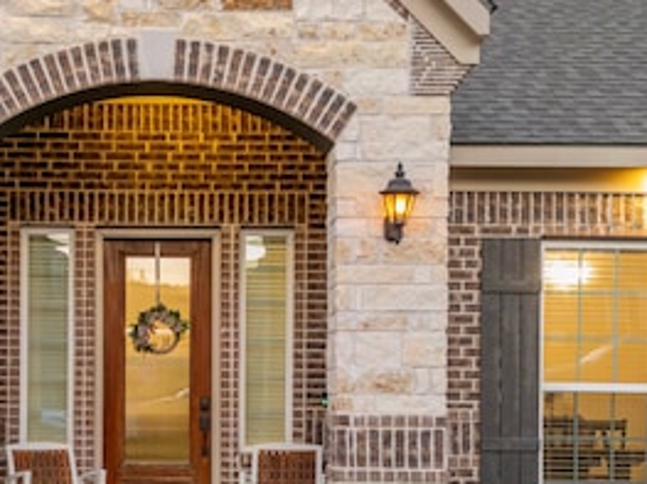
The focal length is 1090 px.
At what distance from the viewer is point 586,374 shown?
8.87m

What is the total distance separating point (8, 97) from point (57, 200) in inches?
70.5

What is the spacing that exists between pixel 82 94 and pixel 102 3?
607 millimetres

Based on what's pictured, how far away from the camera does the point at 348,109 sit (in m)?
7.43

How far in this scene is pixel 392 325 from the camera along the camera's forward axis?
24.3 ft

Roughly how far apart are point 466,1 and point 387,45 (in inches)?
22.1

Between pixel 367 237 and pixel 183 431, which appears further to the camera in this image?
pixel 183 431

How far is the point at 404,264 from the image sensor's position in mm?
7431

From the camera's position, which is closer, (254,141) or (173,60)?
(173,60)

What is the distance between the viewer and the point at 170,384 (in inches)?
351

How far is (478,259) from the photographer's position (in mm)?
8580

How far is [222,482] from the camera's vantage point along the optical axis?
8.79m

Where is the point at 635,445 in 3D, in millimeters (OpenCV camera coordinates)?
(2405, 1605, 8907)

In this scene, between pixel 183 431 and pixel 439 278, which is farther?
pixel 183 431

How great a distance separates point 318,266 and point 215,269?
852mm

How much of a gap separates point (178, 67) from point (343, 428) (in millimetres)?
2631

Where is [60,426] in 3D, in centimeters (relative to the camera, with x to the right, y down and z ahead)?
(-215, 151, 871)

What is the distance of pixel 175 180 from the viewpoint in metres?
8.86

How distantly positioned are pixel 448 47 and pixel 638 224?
2318 mm

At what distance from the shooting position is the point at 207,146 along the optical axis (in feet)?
29.3

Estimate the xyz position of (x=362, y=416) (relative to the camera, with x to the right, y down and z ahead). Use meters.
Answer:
(0.25, 1.16, 7.31)
